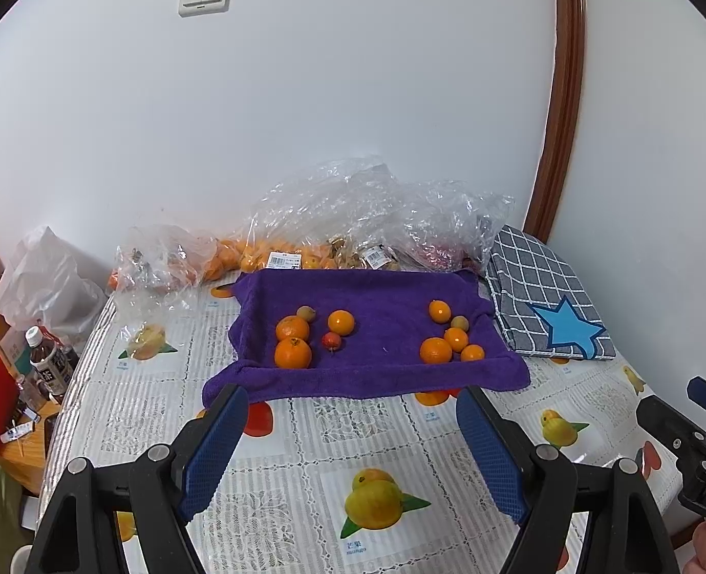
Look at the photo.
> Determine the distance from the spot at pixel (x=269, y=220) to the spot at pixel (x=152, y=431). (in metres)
Roughly 0.390 m.
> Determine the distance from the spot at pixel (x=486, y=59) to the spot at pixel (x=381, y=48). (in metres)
Roughly 0.241 m.
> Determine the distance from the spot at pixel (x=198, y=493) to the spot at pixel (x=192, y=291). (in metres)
Roughly 0.428 m.
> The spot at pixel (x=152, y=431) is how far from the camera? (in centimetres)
Roughly 25.4 cm.
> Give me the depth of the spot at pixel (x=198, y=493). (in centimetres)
Roughly 6.3 cm.
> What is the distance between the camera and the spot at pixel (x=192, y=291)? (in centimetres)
Roughly 43.6 cm.
